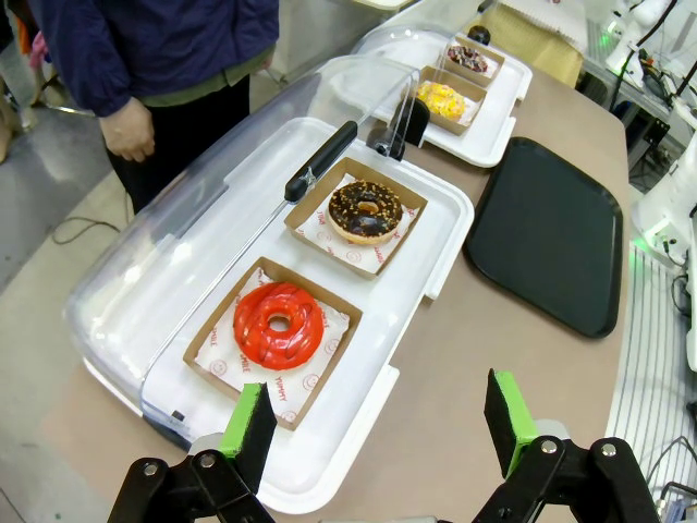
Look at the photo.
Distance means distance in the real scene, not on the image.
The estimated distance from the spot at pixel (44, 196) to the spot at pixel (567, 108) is 219 centimetres.
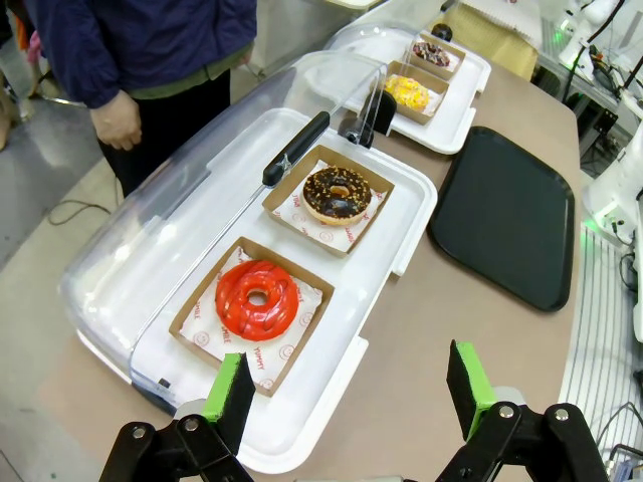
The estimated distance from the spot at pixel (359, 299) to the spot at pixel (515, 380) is 24 centimetres.
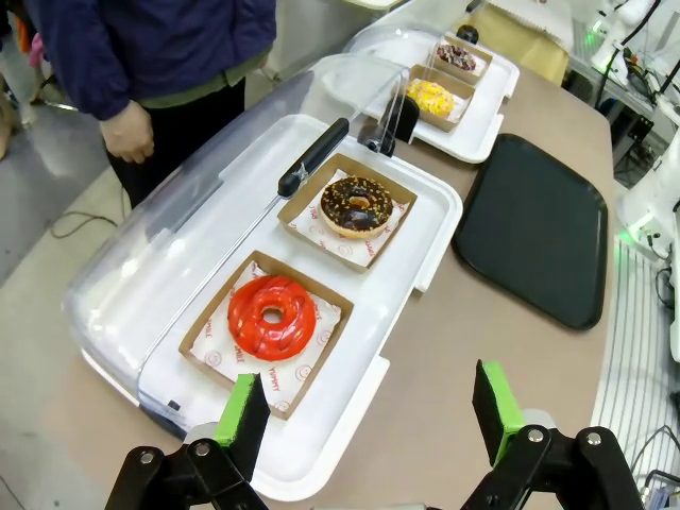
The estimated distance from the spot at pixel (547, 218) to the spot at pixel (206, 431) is 62 centimetres.
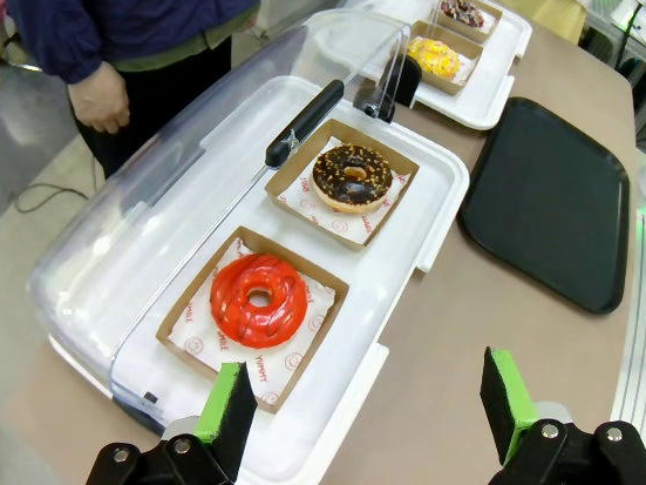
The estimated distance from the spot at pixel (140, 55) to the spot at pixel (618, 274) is 80 centimetres.
